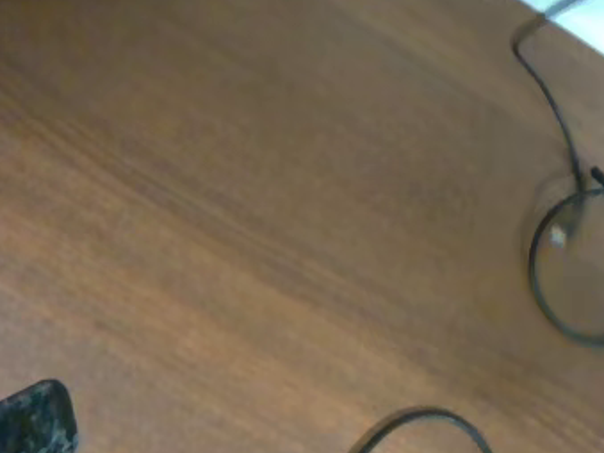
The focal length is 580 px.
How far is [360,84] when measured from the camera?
533 millimetres

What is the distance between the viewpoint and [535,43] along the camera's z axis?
0.60m

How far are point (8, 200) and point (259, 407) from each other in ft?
0.76

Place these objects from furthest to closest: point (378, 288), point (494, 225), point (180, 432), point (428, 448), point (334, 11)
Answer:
point (334, 11) → point (494, 225) → point (378, 288) → point (428, 448) → point (180, 432)

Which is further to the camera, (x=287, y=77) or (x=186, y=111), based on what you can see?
(x=287, y=77)

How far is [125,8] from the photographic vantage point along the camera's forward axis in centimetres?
50.7

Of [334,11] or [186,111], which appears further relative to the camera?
[334,11]

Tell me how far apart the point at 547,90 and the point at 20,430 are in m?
0.60

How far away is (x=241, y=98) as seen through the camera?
0.50 metres

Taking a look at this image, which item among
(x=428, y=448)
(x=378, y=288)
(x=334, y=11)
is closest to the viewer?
(x=428, y=448)

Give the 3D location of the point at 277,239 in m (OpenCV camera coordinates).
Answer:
(-0.018, 0.010, 0.465)

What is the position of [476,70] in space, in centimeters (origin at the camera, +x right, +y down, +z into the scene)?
(17.8, -15.9, 56.8)

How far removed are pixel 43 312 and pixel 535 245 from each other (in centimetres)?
40.2

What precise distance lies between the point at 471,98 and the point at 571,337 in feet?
0.80

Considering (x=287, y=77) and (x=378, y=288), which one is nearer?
(x=378, y=288)

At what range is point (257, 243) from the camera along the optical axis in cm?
46.1

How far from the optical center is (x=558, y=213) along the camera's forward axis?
1.743 feet

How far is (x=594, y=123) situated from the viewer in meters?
0.58

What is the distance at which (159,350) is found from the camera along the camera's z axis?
0.42m

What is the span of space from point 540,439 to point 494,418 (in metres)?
0.04

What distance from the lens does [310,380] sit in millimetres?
434

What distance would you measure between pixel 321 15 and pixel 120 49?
18.6 centimetres

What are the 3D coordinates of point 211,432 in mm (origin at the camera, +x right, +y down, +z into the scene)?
(-61, 141, 409)
